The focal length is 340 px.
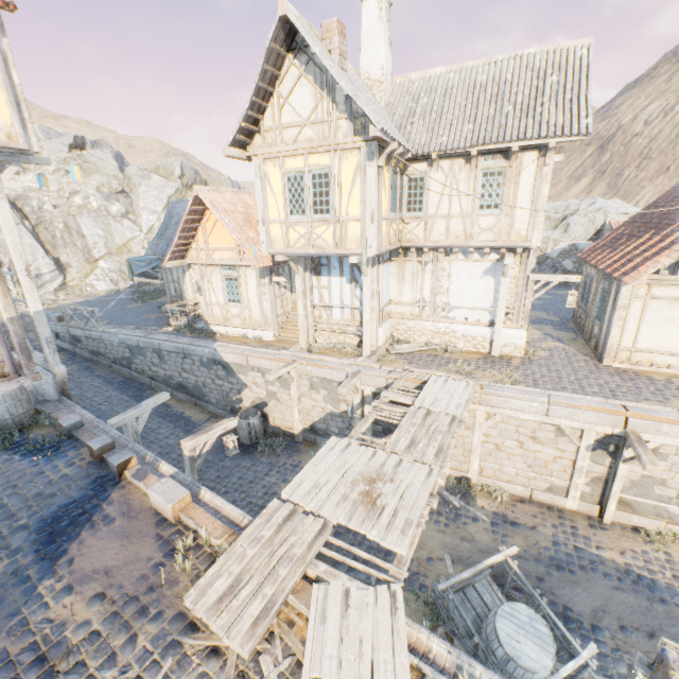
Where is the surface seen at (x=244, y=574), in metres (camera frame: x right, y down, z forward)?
(-1.36, 3.36, 4.85)

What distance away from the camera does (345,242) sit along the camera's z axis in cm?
1042

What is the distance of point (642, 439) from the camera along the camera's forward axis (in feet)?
27.3

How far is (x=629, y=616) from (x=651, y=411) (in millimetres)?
4721

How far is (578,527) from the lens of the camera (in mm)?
9469

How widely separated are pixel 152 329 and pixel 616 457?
742 inches

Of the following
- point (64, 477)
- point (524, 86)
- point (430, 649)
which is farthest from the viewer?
point (524, 86)

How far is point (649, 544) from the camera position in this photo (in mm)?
8867

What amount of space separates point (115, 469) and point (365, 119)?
10338 millimetres

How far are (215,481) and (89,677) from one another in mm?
7754

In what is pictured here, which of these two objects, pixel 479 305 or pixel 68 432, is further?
pixel 479 305

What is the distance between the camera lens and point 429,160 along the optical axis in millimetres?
11516

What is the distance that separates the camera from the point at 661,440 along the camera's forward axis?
8.53m

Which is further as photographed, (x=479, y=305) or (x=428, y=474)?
(x=479, y=305)

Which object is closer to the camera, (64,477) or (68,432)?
(64,477)

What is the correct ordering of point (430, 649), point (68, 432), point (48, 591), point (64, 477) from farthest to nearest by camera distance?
point (68, 432)
point (64, 477)
point (48, 591)
point (430, 649)

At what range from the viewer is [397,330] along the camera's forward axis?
14367 millimetres

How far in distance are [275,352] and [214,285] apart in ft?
15.8

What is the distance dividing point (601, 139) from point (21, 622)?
88588mm

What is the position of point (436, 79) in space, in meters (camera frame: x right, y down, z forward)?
(3.50, -9.40, 12.26)

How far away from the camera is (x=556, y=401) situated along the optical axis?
9.36 m

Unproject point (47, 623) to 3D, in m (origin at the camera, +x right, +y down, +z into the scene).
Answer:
(-3.94, 3.83, 4.58)

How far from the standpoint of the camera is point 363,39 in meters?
12.1
